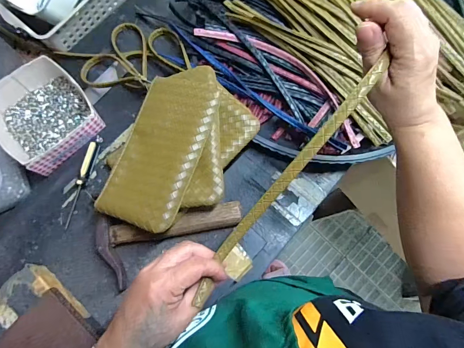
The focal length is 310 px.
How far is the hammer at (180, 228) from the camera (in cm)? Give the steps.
Edges: (114, 274), (239, 202)
Real size across the line of sight ≈ 19.5 cm
Size in the image = √((239 - 114)² + (274 - 202)²) = 144 px
Depth = focal length × real size / size in the image = 310 × 19.5 / 144 = 42.0 cm
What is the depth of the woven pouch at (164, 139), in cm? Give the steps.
Edges: (203, 66), (128, 223)
Real size across the line of sight ≈ 22.9 cm
Size in the image = √((203 - 128)² + (223 - 66)²) = 174 px
Depth = focal length × real size / size in the image = 310 × 22.9 / 174 = 40.8 cm
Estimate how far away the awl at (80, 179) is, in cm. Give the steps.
Edges: (98, 145), (64, 227)
Real size across the line of sight ≈ 12.9 cm
Size in the image = √((98 - 64)² + (227 - 145)²) = 89 px
Depth = focal length × real size / size in the image = 310 × 12.9 / 89 = 44.9 cm
